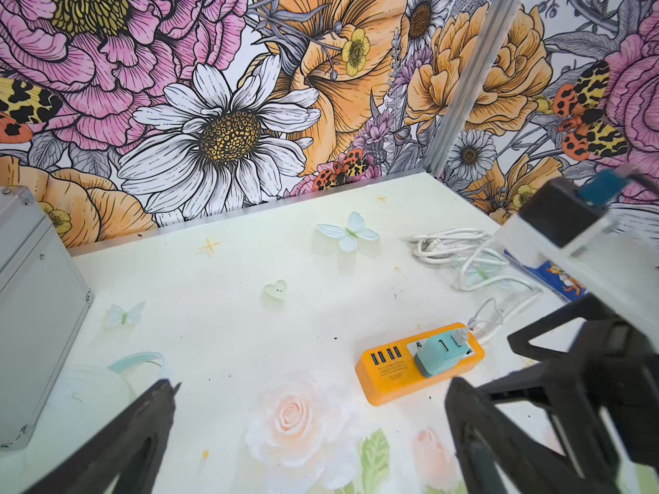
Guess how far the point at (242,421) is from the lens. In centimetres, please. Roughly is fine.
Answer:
Depth: 29 cm.
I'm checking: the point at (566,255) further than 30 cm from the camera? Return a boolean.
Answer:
false
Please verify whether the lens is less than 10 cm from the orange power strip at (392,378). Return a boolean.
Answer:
false
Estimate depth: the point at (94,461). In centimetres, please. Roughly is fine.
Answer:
6 cm or so.
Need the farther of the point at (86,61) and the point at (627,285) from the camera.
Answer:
Probably the point at (86,61).
